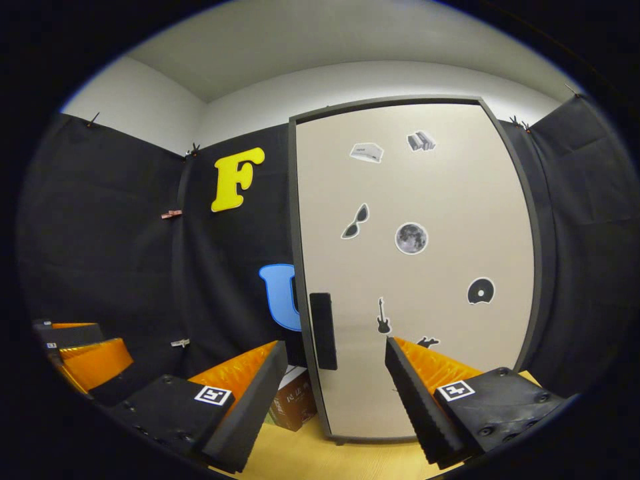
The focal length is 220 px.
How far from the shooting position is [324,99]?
0.925 meters

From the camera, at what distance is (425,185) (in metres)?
0.255

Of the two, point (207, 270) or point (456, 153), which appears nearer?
point (456, 153)

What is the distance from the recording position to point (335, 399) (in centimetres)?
24.9

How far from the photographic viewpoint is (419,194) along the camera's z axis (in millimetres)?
257

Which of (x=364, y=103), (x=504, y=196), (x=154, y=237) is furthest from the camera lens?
(x=154, y=237)

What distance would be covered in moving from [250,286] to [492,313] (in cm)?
74.1

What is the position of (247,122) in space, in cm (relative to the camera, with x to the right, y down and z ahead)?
(-42.6, -77.1, 101.7)

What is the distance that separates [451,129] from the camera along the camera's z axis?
248mm

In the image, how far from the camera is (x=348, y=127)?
1.009ft

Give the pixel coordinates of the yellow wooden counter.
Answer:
(329, 457)

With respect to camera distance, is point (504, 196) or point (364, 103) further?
point (364, 103)

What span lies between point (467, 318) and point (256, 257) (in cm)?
69.8

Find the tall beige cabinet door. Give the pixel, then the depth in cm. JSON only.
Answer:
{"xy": [416, 267], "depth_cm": 24.7}

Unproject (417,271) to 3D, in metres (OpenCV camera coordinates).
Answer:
(0.121, 0.044, 0.246)

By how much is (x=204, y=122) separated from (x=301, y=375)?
1.614 meters

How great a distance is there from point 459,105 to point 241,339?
100.5cm

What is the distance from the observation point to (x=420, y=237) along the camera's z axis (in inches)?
9.85

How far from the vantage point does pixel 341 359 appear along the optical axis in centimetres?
26.0
